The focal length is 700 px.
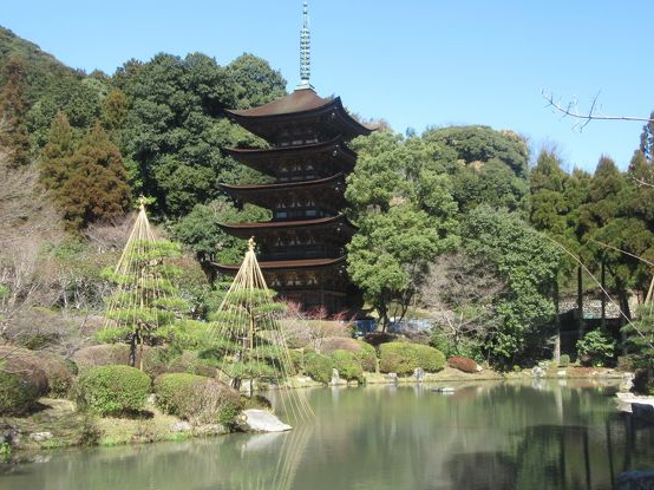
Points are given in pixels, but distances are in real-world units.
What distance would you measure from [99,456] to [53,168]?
26.9 meters

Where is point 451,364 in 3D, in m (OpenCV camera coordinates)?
(5.05, 4.84, 28.30)

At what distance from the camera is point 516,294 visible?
28.5 m

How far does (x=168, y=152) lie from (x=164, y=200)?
106 inches

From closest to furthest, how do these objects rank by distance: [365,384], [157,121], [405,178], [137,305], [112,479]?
[112,479]
[137,305]
[365,384]
[405,178]
[157,121]

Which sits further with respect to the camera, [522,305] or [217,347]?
[522,305]

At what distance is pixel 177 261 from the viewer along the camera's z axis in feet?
103

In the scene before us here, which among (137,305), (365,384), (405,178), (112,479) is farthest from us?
(405,178)

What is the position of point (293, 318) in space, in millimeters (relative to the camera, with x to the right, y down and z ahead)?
(-1335, 2909, 27867)

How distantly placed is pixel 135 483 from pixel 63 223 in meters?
25.3

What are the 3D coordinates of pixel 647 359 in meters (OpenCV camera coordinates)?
(9.34, 3.33, 20.22)

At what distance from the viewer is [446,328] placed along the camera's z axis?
1165 inches

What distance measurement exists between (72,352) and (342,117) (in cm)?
2089

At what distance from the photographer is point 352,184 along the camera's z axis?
30888mm

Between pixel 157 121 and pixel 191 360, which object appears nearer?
pixel 191 360

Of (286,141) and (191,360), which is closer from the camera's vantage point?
(191,360)

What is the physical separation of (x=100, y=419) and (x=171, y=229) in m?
24.2

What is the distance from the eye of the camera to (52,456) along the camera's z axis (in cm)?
1206

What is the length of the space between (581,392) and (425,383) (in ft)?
19.1

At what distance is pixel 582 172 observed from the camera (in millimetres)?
31924

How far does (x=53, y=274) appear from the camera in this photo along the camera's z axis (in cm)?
2427

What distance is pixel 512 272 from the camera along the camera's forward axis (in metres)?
28.5

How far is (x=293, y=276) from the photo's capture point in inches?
1270
